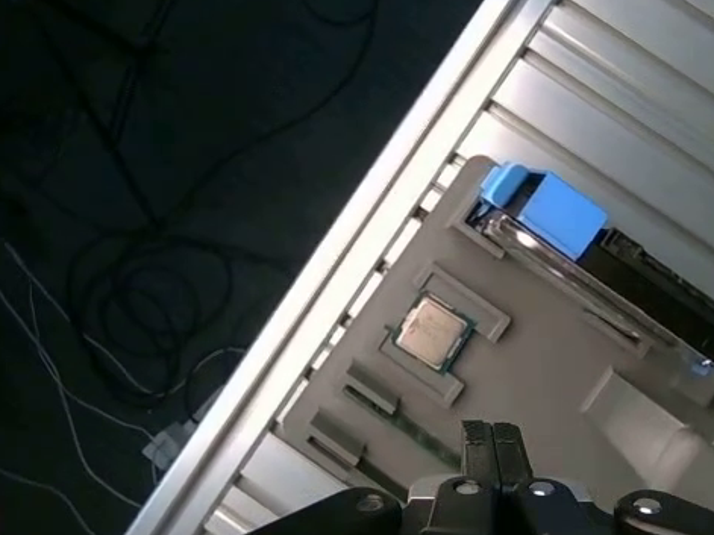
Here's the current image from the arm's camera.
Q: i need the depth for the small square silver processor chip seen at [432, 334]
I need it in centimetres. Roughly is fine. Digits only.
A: 35
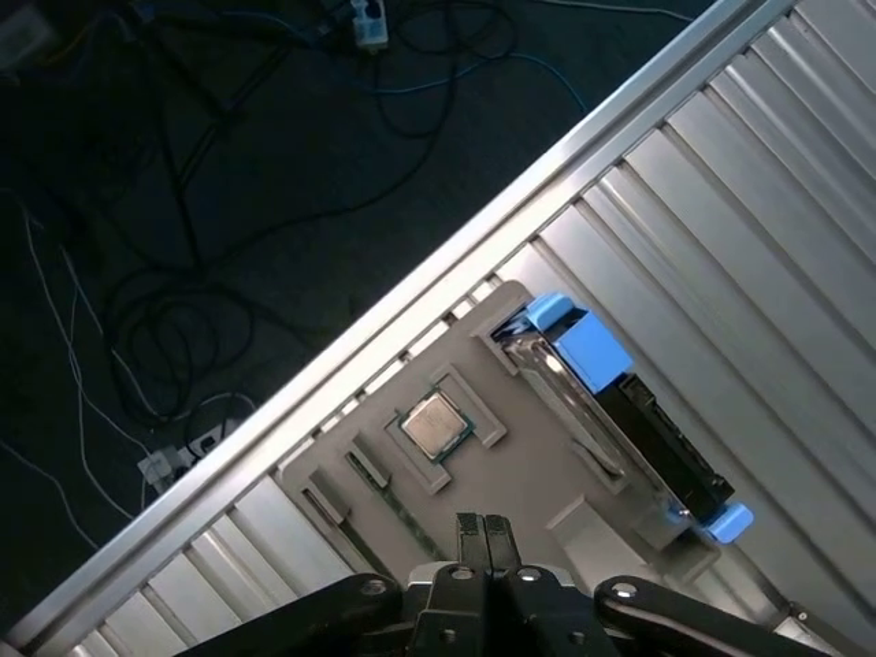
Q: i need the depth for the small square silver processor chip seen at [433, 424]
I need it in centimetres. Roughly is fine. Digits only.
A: 35
